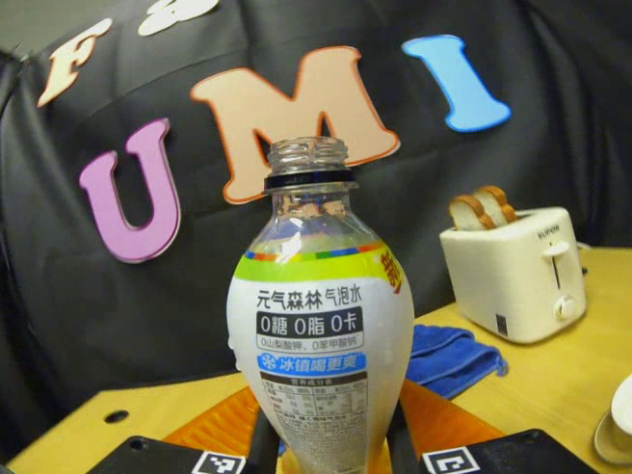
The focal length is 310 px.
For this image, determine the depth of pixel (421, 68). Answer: 57.1cm
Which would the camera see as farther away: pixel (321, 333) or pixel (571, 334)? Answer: Pixel (571, 334)
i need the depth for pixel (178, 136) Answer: 55.1cm
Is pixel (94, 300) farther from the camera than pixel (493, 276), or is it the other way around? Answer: Pixel (94, 300)
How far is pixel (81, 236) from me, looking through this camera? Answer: 55.1cm
